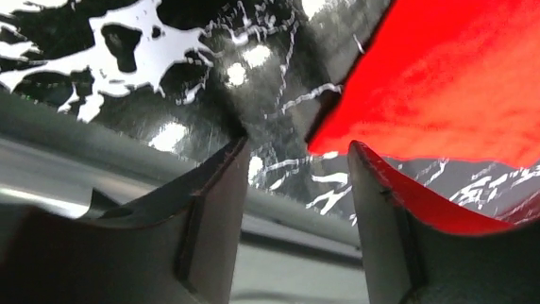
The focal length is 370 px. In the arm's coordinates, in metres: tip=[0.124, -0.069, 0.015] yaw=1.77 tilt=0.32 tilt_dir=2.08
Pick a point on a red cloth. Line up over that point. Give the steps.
Red cloth: pixel (483, 63)
Spot straight below the gripper: (292, 132)
Error right in the image ≈ 0.086 m
Error up in the image ≈ 0.019 m
Image right, in the arm's axes = (cos(yaw), sin(yaw)) = (cos(1.77), sin(1.77)) = (-0.198, 0.980)
Image up, in the arm's axes = (-sin(yaw), cos(yaw)) = (-0.980, -0.198)
Move = error right × image right + error up × image up = 0.086 × (-0.198, 0.980) + 0.019 × (-0.980, -0.198) = (-0.036, 0.081) m
New position = tip + move = (0.124, -0.069) + (-0.036, 0.081) = (0.088, 0.012) m
Length of the move = √((-0.036)² + 0.081²) = 0.089 m
Lined up to begin with (within 0.02 m)? 0.089 ≥ 0.02, so no
